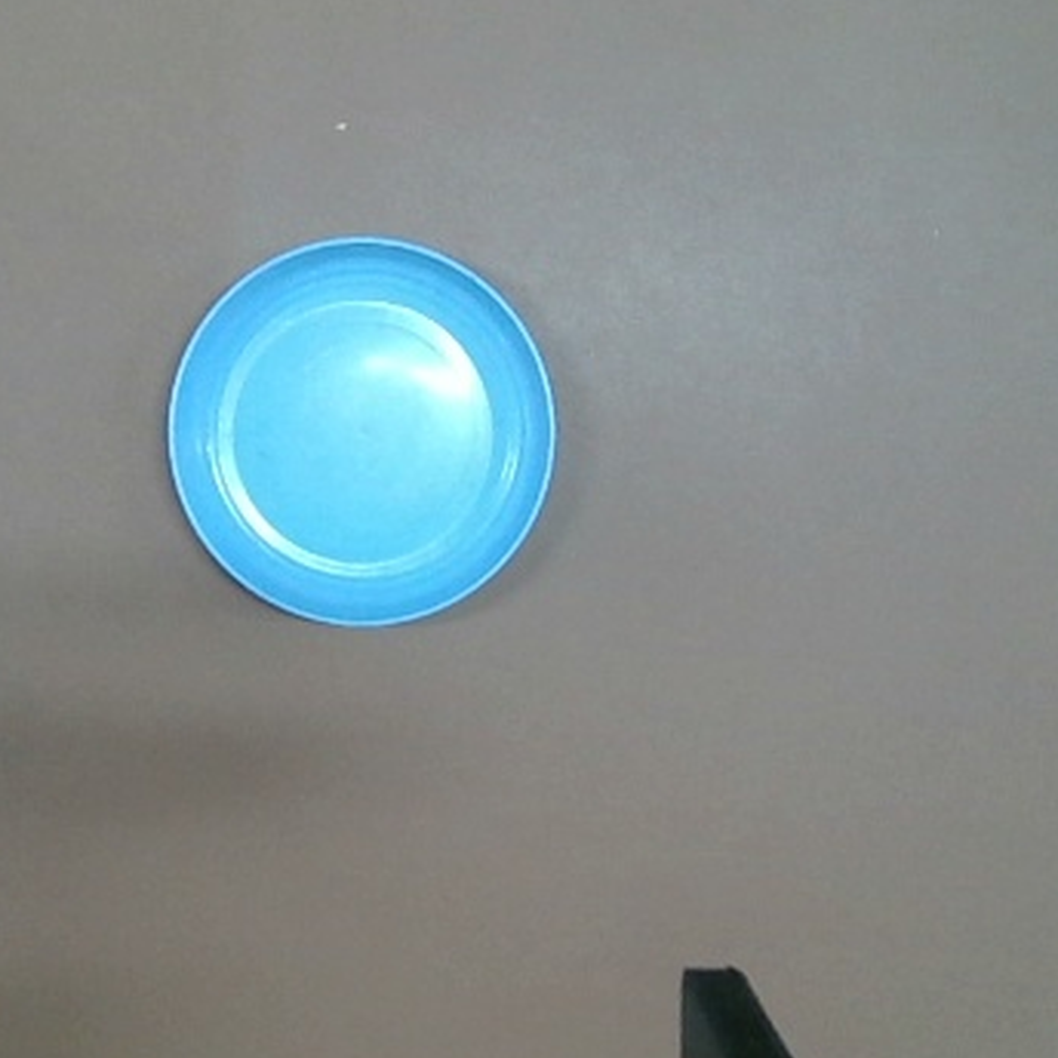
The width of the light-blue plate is 199 mm.
